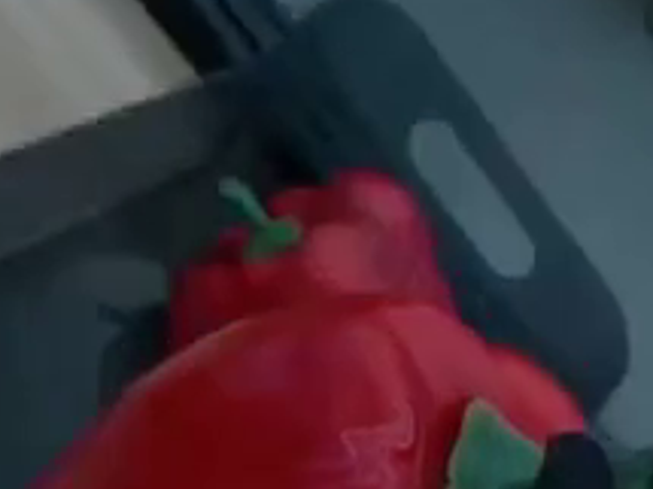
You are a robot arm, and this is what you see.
The real-world distance between the spot at pixel (110, 274) and the spot at pixel (280, 472) is approximately seven inches.
The real-world distance between the spot at pixel (217, 116) and the spot at pixel (238, 435) is approximately seven inches.
The real-world distance between the spot at pixel (217, 28) and the spot at pixel (311, 487) is approximately ten inches.
When the spot at pixel (578, 10) and the spot at pixel (217, 116) are compared by distance to the camera, the closer is the spot at pixel (217, 116).
The spot at pixel (110, 274) is at a depth of eleven inches.
The camera depth at the spot at pixel (238, 435) is four inches.
Along the camera's viewing axis, the spot at pixel (311, 487) is four inches out.
Looking through the camera, the spot at pixel (280, 472) is about four inches away.
